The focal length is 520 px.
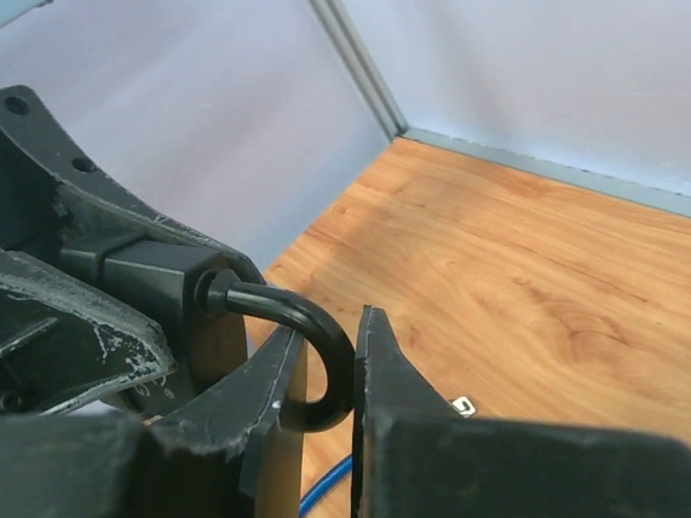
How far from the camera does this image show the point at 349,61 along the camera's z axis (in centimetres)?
76.5

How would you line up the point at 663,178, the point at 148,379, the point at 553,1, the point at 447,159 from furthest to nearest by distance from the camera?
the point at 447,159 > the point at 663,178 > the point at 553,1 > the point at 148,379

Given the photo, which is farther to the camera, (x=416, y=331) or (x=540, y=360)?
(x=416, y=331)

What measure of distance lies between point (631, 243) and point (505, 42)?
0.23 m

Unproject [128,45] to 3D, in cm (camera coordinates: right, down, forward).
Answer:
(-26.5, -26.2, 63.1)

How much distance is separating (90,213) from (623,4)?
0.40 metres

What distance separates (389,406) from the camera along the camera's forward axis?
0.259 ft

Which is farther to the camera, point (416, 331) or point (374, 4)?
point (374, 4)

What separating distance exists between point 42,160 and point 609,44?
419mm

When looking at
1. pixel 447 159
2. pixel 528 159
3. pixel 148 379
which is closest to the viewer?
pixel 148 379

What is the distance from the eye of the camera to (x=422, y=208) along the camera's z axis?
0.68m

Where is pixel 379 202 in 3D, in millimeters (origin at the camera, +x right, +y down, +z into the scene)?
(48, -80, 738)

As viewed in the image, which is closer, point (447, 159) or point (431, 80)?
point (431, 80)

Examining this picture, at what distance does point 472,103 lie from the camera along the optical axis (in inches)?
24.41

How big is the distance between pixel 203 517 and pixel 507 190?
0.62 meters

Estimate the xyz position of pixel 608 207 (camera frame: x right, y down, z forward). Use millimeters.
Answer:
(270, -53, 534)

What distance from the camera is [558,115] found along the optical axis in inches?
20.49

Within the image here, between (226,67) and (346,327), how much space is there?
15.42 inches

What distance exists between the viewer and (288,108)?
0.78 metres

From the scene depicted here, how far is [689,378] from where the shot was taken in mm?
394

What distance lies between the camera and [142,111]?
66.3 cm

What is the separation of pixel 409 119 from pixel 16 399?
70.4 cm

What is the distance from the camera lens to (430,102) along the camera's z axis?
700 mm
